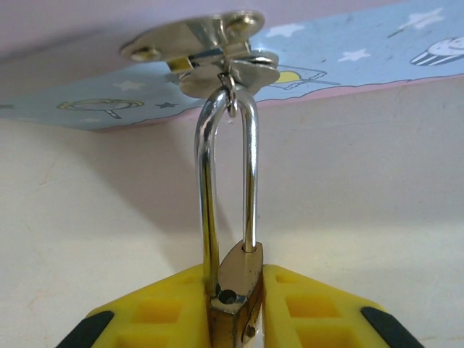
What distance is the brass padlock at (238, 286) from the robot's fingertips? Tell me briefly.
Estimated at 1.5 centimeters.
